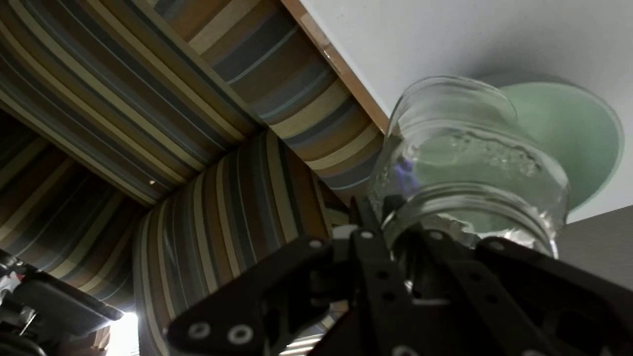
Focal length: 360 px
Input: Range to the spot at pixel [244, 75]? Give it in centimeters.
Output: 40.9
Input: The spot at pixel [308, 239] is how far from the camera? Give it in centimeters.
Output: 12.2
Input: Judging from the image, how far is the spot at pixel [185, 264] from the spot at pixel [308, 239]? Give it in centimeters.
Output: 65.8
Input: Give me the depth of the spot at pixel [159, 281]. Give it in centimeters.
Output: 72.9
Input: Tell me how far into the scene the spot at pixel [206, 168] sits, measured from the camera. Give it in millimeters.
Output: 778
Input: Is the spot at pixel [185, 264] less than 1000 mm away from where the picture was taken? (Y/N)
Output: Y.
